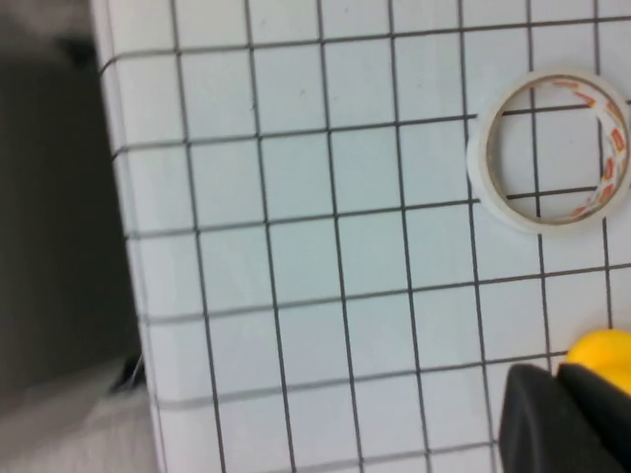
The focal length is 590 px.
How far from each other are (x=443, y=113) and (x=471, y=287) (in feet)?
0.345

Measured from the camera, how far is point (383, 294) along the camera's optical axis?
0.356 metres

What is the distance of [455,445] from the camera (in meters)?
0.365

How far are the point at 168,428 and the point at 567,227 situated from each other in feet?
0.853

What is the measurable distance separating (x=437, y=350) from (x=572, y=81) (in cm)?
17.6

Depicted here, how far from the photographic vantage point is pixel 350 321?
35.5 centimetres

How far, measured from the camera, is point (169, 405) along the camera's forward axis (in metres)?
0.350

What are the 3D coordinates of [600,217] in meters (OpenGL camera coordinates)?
(0.169, 0.015, -0.347)

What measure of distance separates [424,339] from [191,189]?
0.539ft

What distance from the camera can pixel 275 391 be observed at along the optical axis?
35.4 centimetres

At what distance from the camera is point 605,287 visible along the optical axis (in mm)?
368

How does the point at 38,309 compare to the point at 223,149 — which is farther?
the point at 38,309

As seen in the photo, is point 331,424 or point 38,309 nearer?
point 331,424

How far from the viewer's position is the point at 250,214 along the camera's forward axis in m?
0.347

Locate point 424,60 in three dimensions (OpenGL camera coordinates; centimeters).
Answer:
(6.8, 10.7, -34.9)

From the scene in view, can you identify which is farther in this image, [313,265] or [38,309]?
[38,309]

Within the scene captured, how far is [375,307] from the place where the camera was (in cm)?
35.6

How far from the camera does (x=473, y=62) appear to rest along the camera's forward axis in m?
0.352

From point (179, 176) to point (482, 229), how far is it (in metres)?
0.182

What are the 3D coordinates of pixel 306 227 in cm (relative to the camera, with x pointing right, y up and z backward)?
(-0.1, 1.0, -35.0)

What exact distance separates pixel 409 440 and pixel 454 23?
0.817 ft
